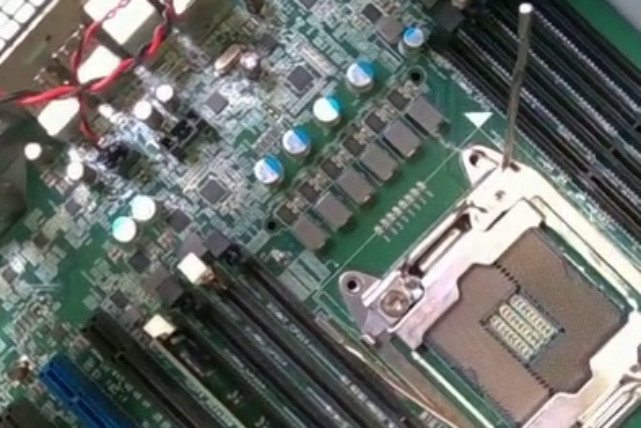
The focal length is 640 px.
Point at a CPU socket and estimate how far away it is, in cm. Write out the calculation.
Pixel: (516, 303)
Opposite edges: (424, 237), (619, 424)
Size in pixels = √((619 − 424)² + (424 − 237)²) = 270 px
True size ≈ 8.4 cm
Distance from the camera = focal length × true size / size in pixels = 640 × 8.4 / 270 = 19.9 cm
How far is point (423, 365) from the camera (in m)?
0.201
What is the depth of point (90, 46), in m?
0.196
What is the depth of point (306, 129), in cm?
20.8
